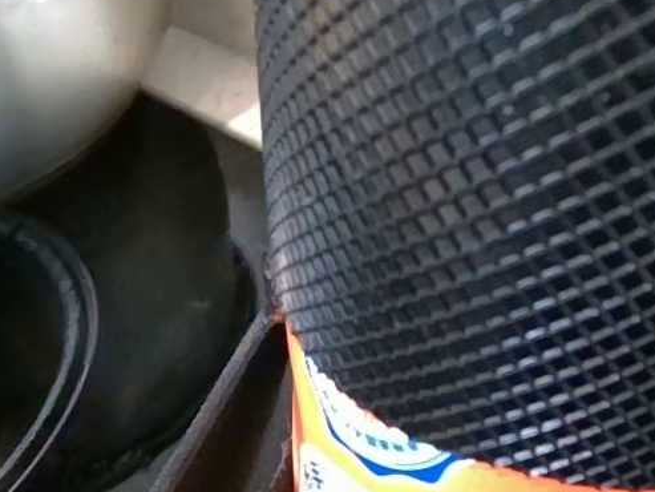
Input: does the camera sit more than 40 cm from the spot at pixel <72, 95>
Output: no
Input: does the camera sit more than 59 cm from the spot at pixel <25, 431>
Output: no
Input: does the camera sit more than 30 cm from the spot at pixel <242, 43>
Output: yes
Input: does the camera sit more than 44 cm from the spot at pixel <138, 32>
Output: no
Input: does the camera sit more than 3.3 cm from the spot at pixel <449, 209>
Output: yes
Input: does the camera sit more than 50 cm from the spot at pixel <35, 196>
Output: no
